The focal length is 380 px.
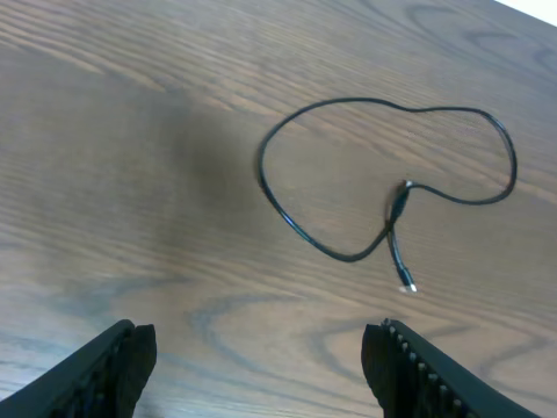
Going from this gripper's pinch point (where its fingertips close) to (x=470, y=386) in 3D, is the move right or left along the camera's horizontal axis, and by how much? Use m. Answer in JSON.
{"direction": "right", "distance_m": 0.038}

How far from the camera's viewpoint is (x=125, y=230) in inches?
12.88

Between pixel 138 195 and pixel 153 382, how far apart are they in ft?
0.53

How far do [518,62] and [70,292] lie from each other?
68.3 cm

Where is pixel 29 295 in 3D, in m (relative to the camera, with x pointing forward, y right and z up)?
(0.287, -0.198, -0.069)

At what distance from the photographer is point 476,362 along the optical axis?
1.333 ft

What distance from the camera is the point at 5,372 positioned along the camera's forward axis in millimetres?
267

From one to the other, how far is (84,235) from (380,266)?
11.39 inches

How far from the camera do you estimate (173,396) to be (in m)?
0.30

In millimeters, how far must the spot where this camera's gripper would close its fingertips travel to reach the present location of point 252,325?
255

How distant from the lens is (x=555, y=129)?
0.57 m

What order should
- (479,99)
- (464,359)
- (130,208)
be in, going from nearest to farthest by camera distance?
(130,208) < (464,359) < (479,99)

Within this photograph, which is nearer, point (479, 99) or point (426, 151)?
point (426, 151)

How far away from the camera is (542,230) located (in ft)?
1.64

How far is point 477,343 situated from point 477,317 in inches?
1.08

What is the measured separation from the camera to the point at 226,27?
43.3cm

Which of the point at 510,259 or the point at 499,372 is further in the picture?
the point at 510,259

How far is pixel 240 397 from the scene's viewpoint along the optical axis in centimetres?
31.8

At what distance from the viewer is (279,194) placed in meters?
0.39

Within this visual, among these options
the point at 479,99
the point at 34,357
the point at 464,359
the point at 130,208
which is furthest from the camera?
the point at 479,99

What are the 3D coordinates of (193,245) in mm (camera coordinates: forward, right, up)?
(343, -79, -34)

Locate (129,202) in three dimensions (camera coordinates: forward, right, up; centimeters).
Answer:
(33.5, -13.6, 0.6)

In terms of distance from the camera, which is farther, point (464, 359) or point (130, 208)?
point (464, 359)

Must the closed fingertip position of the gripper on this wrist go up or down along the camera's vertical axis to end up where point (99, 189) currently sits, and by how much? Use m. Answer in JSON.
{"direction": "up", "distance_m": 0.051}

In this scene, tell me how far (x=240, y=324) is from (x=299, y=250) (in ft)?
0.30

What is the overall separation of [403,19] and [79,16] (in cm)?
42.0

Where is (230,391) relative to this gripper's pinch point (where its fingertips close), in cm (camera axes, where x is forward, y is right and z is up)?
(22.1, -3.6, -12.1)
